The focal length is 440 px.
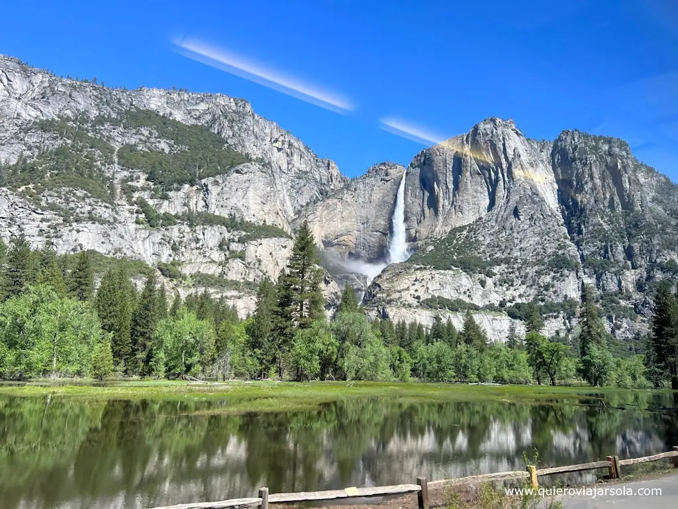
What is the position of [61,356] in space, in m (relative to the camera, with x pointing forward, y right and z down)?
(58.22, -36.79, 13.58)

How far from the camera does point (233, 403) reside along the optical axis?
38312 mm

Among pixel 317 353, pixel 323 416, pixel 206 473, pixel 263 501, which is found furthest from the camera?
pixel 317 353

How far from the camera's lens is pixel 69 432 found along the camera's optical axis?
22.9m

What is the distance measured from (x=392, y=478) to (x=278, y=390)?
113ft

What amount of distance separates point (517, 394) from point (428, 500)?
54.7 meters

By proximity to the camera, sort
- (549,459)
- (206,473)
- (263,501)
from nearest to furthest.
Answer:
(263,501), (206,473), (549,459)

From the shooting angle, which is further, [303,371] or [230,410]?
[303,371]

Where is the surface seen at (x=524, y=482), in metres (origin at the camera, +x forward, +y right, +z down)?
(15.28, 6.45, 7.93)

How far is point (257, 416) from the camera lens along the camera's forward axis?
31250mm

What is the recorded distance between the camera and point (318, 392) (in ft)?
161

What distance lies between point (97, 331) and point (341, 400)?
1771 inches

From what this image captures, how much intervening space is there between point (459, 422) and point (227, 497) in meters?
23.4

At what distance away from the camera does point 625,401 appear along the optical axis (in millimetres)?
57781

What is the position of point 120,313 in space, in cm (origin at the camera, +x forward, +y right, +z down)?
(7869, -3915, 1052)

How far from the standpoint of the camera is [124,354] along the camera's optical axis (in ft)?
251

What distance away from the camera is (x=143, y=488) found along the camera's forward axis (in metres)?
14.6

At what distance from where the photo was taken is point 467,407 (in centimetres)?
4384

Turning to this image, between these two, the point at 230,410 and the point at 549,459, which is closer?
the point at 549,459

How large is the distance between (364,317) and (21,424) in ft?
181

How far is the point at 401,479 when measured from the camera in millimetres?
17250

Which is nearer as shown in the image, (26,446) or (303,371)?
(26,446)

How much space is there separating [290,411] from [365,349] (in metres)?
37.6
